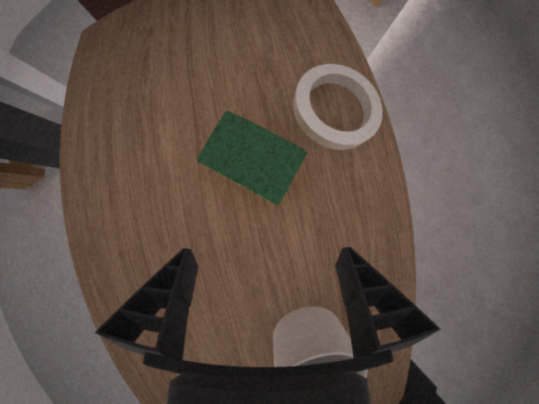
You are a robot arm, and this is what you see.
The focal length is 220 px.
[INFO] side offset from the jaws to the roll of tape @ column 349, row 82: Right 4.1 inches.
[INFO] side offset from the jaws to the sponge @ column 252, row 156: Left 0.5 inches.
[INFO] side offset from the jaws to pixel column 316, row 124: Right 2.1 inches.
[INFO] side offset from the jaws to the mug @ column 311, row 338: Right 1.6 inches.
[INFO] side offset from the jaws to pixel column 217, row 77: Left 2.4 inches.
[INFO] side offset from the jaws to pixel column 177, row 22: Left 5.6 inches.
